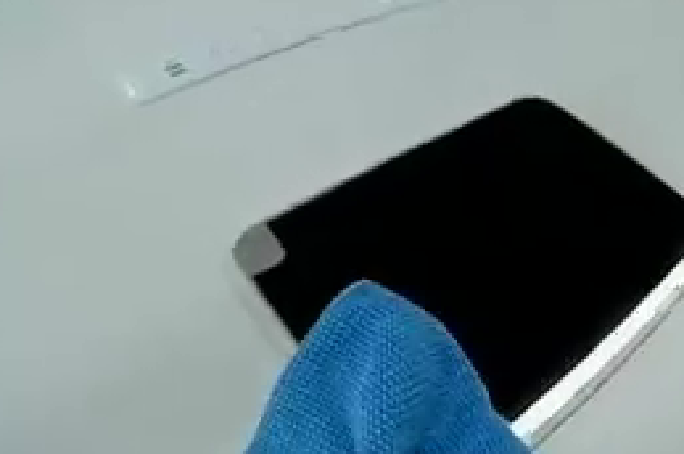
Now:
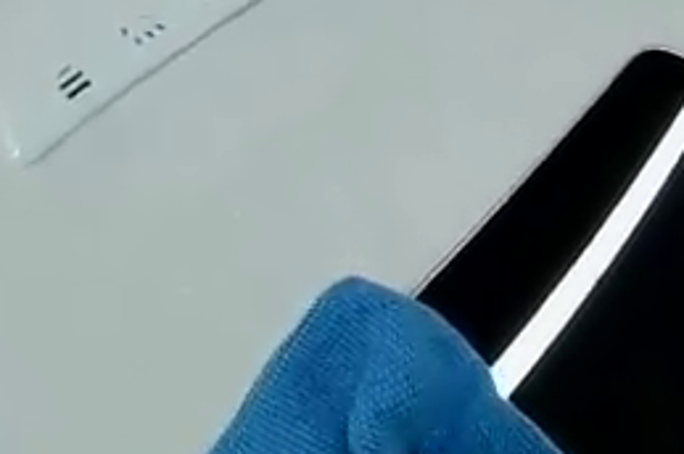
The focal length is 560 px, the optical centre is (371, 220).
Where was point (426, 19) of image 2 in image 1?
[397, 68]
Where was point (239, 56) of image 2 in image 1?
[279, 72]
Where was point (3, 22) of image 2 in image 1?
[126, 25]
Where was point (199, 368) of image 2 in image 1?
[216, 211]
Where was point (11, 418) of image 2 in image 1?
[94, 225]
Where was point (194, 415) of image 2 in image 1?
[206, 231]
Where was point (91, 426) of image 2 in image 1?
[144, 231]
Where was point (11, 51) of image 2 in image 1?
[131, 44]
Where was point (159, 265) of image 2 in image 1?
[207, 163]
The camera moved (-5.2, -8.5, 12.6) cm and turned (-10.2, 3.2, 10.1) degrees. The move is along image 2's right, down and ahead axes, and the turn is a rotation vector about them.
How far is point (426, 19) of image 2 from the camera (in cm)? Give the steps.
Same point in image 1: (397, 68)
Lens distortion: too large to triangulate
Depth ≈ 23.7 cm
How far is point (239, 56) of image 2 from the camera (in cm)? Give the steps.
Same point in image 1: (279, 72)
Lens distortion: too large to triangulate
Depth ≈ 23.2 cm
